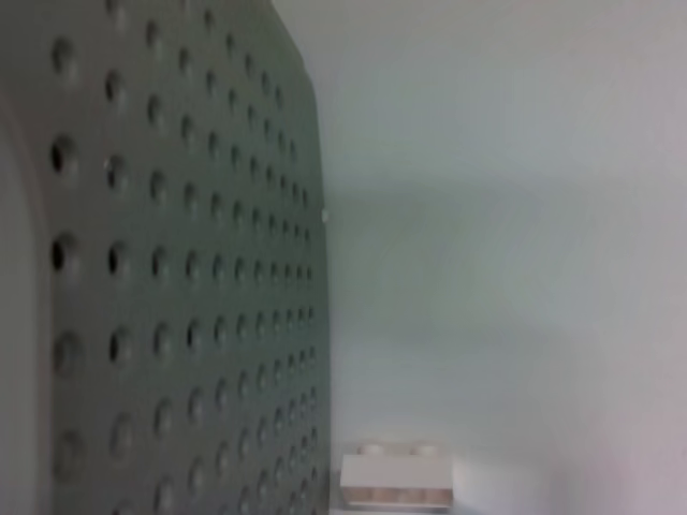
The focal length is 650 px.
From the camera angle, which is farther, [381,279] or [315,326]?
[381,279]

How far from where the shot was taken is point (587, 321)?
18.8 cm

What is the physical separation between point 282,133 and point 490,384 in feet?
0.319

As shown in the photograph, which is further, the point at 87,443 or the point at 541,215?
the point at 541,215

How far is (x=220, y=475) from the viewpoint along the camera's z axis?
105 mm

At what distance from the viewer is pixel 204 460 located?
0.099m

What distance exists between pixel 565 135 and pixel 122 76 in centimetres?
14.4

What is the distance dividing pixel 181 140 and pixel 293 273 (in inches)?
2.37

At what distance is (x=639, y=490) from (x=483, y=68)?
5.08 inches

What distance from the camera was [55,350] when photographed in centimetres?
6.5

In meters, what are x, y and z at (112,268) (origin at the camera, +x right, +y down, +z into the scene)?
(-0.026, 0.001, 0.078)

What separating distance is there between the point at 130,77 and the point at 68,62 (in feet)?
0.044

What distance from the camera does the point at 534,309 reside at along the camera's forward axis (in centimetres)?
19.1

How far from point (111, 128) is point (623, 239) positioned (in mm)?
154

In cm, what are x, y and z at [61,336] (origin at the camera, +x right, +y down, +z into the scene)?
(-2.8, 0.7, 6.6)

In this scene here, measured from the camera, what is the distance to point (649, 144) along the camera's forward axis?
0.610ft

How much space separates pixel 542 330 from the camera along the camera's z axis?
191 mm

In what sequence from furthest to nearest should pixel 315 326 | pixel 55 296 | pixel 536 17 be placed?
pixel 536 17 → pixel 315 326 → pixel 55 296

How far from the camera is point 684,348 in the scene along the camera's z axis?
183mm

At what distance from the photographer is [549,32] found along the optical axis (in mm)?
192

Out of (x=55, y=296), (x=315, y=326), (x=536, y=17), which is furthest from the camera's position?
(x=536, y=17)

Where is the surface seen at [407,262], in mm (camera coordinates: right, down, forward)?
(22, 0, 198)
